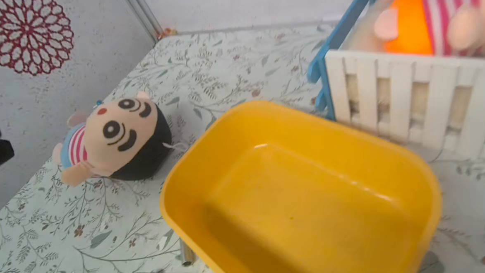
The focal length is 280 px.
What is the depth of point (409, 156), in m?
0.225
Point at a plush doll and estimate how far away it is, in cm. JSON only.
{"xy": [118, 143], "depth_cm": 35.7}
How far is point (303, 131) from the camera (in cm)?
30.9
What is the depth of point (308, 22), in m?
0.567
